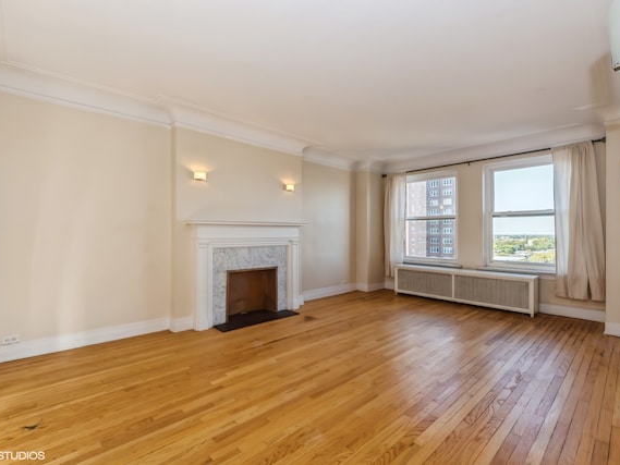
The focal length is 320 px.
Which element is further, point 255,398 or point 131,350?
point 131,350

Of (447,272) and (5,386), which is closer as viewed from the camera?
(5,386)

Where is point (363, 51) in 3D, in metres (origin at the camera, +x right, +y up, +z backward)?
(0.42, 1.44, -2.54)

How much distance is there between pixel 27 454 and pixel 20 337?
5.69ft

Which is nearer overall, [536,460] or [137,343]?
[536,460]

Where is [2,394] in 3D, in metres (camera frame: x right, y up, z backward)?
(-2.25, -1.19, -2.28)

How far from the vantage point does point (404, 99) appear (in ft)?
11.3

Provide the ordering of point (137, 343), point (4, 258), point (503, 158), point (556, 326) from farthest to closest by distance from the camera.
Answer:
point (503, 158)
point (556, 326)
point (137, 343)
point (4, 258)

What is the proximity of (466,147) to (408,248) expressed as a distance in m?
2.13

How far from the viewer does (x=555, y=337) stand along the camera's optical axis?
3636 millimetres

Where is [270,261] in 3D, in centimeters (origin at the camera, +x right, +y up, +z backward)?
(-57, -42, -455)

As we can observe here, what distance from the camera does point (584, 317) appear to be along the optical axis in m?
4.33

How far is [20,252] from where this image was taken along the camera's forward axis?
2.91 metres

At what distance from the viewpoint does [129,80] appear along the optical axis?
2.99 meters

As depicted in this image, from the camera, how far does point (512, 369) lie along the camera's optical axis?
280 cm

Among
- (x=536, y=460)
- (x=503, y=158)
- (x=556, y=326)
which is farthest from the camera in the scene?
(x=503, y=158)

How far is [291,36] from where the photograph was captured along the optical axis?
2336 mm

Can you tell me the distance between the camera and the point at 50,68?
9.06 feet

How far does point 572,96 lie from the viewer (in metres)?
3.36

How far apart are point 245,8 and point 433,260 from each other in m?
5.16

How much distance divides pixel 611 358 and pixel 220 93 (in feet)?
15.0

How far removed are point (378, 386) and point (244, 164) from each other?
321 centimetres

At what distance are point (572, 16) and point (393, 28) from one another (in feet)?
3.78
